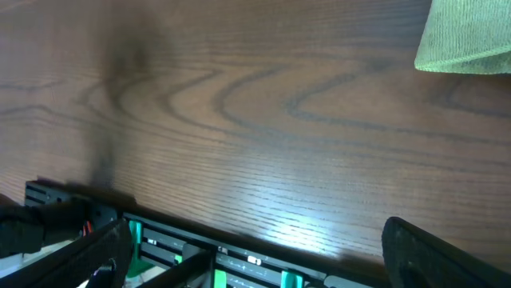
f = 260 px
How far forward along the approach axis does the cloth at (465, 41) sit relative to the gripper's fingertips, in centimetres?

13.5 cm

Determine, in the wrist camera frame, whether the TCP must shift up or down to point straight at the cloth at (465, 41).

up

